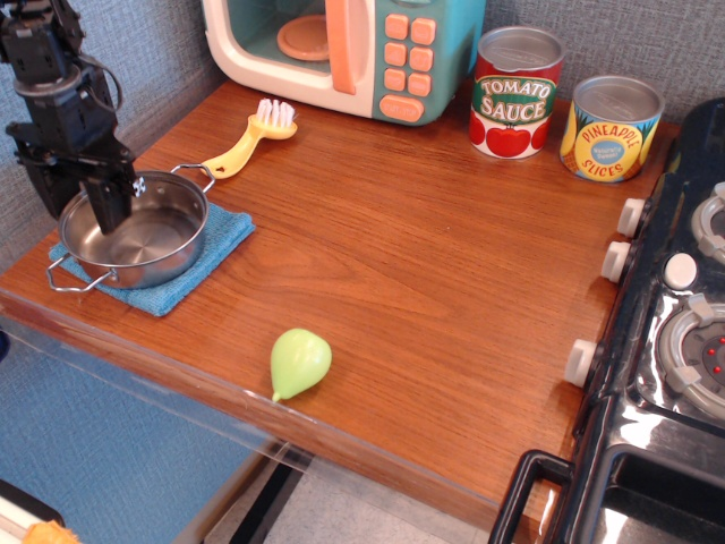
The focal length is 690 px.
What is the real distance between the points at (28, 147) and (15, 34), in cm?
9.4
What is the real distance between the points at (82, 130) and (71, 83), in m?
0.04
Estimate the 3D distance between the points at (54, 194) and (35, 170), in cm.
2.4
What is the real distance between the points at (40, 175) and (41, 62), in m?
0.09
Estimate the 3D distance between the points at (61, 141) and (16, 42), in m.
0.07
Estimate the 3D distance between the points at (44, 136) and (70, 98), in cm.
3.5
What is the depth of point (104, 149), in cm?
44.8
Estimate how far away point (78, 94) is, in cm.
43.6
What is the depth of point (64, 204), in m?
0.50
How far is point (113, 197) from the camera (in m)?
0.46
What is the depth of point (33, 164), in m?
0.47
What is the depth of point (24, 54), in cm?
40.5
